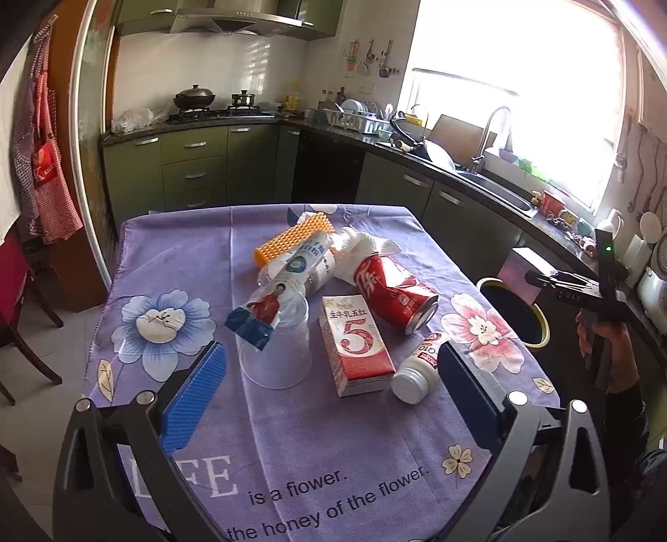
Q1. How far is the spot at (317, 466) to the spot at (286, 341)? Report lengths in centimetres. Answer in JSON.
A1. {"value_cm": 12.2}

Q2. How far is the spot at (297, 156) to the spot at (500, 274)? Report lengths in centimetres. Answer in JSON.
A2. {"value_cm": 159.5}

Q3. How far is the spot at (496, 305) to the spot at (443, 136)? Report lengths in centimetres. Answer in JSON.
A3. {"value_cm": 119.0}

